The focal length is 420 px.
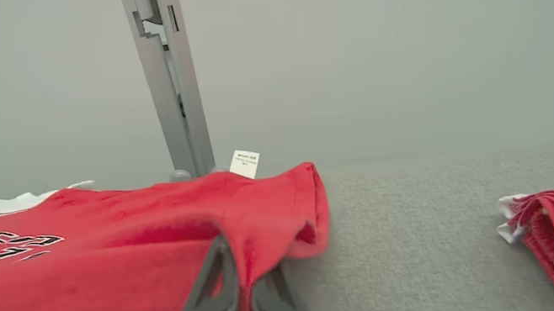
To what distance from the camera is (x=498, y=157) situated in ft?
1.315

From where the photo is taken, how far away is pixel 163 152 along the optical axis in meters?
0.713

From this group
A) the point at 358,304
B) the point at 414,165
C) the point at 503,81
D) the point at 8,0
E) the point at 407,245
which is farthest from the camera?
the point at 503,81

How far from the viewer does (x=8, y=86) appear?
65.6cm

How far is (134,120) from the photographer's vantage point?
687 mm

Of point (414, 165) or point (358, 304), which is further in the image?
point (414, 165)

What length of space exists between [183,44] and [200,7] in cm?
5.8

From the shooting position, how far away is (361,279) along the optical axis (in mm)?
264

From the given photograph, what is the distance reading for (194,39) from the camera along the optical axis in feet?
2.087

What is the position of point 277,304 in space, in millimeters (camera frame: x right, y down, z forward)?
(0, 29, 78)

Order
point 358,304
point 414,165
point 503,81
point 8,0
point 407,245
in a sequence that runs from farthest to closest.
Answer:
point 503,81, point 8,0, point 414,165, point 407,245, point 358,304

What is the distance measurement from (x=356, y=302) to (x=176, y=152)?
0.530m

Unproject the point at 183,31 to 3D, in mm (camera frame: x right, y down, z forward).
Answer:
(-138, -182, 630)

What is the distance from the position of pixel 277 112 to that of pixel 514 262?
0.464m

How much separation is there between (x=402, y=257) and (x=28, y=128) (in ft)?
2.184

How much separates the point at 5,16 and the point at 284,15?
1.368 feet

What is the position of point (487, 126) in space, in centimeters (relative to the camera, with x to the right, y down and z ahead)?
(33.0, -4.2, 69.8)

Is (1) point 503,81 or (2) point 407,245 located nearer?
(2) point 407,245

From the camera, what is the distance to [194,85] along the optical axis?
665 mm

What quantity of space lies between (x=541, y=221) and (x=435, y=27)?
44.4 cm

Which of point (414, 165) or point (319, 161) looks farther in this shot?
point (319, 161)

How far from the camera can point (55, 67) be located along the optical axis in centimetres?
64.7

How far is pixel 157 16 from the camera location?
2.062ft
